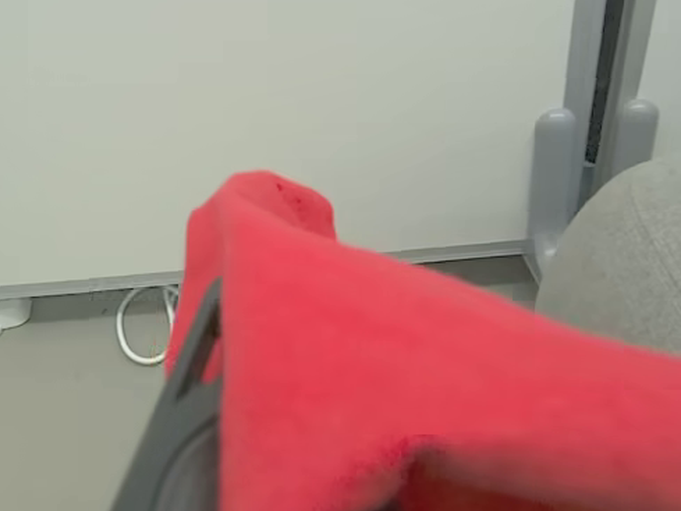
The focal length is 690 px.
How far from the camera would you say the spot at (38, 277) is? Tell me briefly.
Looks like 82.2 cm.
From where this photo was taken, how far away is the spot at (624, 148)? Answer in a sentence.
The spot at (624, 148) sits about 75.3 cm away.
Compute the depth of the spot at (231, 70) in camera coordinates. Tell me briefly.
Maybe 68.1 cm.
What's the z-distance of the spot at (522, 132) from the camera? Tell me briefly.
Roughly 74.2 cm from the viewpoint.
